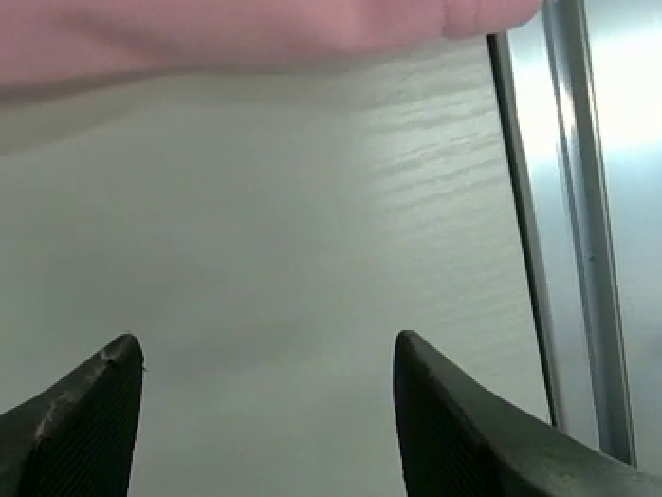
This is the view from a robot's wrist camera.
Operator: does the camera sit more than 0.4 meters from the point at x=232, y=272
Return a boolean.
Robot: False
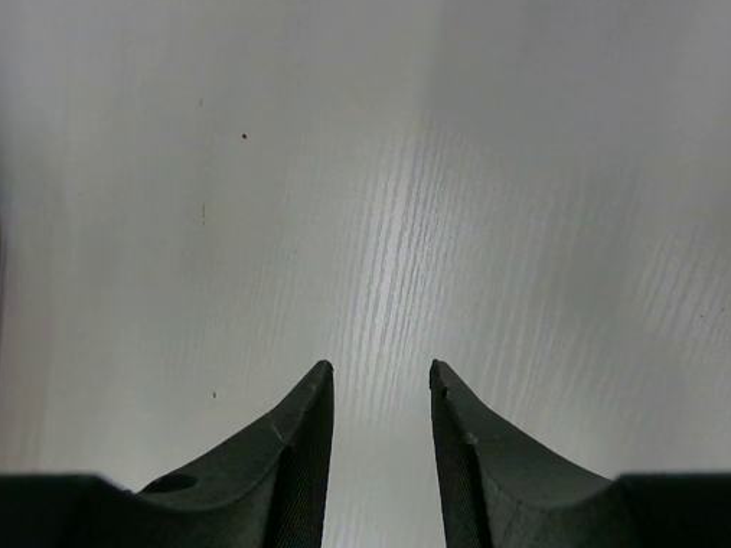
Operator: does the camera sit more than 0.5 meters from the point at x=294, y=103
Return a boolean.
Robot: False
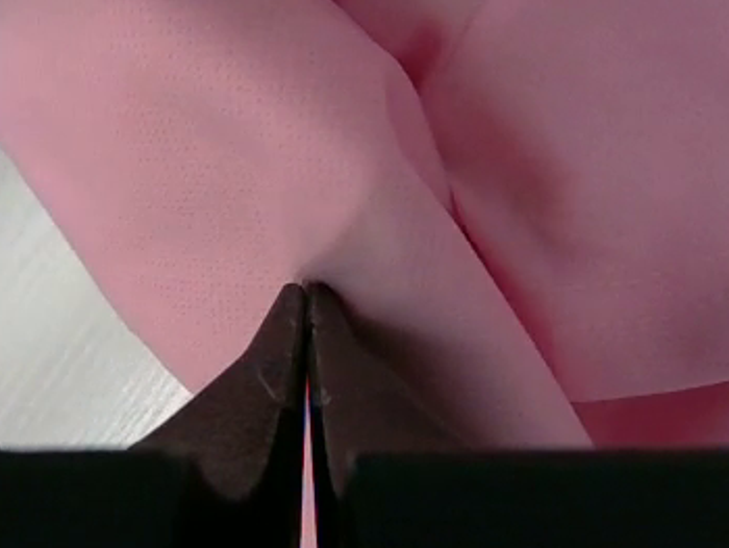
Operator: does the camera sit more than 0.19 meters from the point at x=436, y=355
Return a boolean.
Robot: False
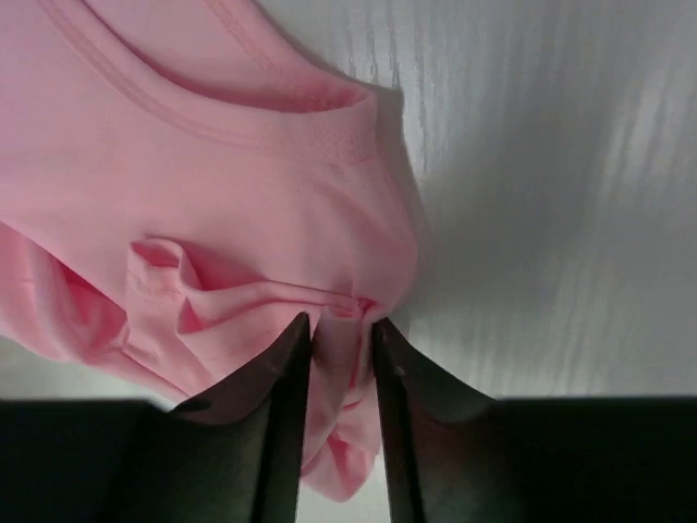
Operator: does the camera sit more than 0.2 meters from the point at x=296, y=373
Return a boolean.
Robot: False
